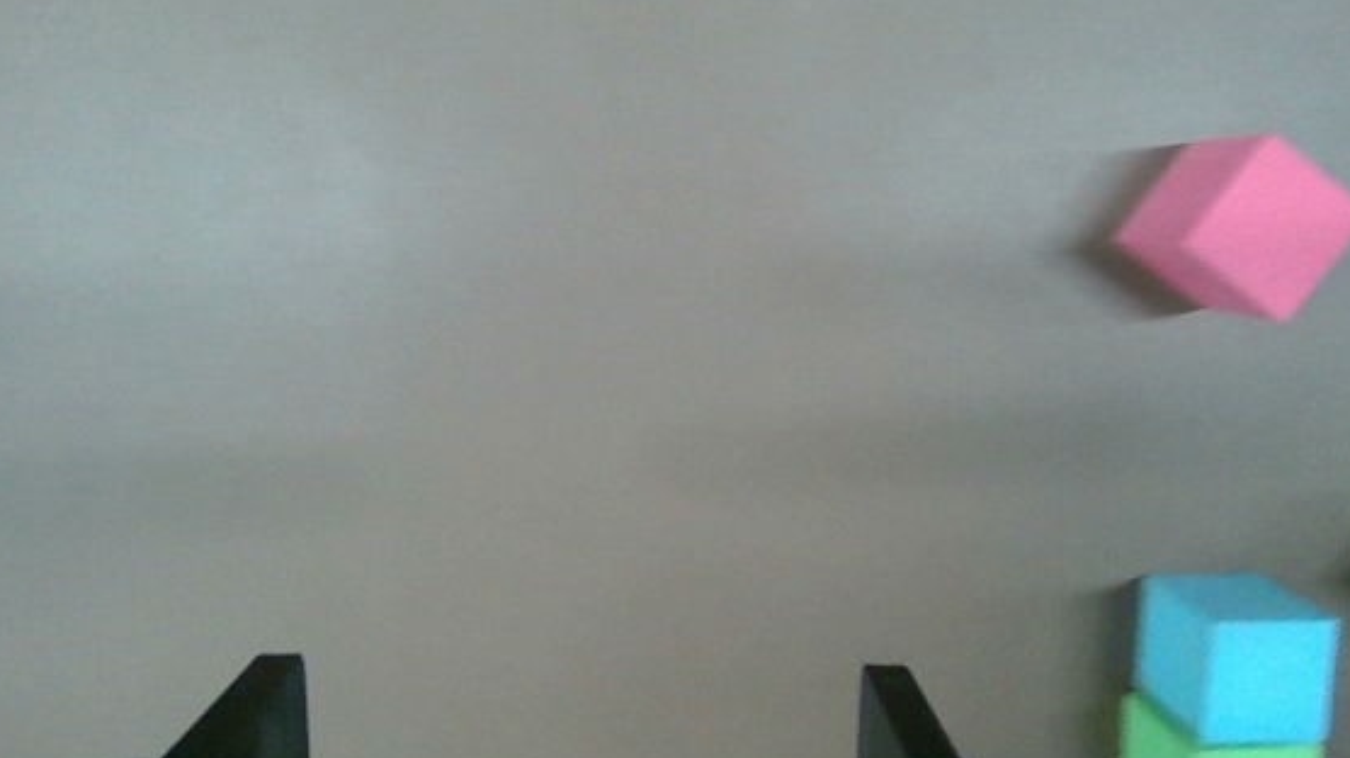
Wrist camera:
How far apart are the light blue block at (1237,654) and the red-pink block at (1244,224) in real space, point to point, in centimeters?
19.7 cm
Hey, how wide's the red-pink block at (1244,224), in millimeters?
84 mm
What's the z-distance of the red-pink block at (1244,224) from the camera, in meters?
0.407 m
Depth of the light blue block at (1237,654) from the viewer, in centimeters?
43.2 cm
